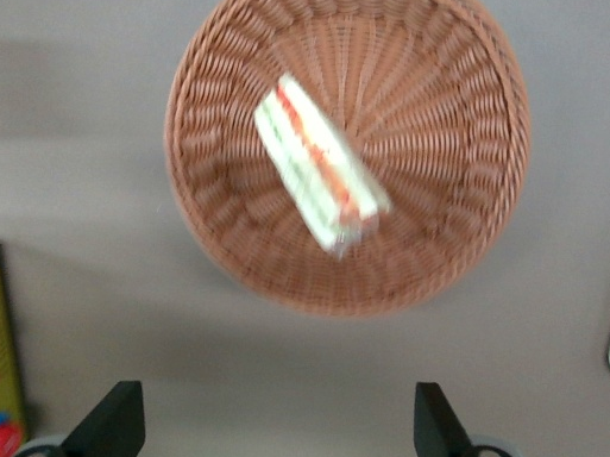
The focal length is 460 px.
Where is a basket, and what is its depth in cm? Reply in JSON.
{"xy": [391, 47], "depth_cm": 38.5}
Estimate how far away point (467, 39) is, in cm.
35.2
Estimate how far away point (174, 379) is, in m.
0.523
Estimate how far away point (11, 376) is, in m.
0.508
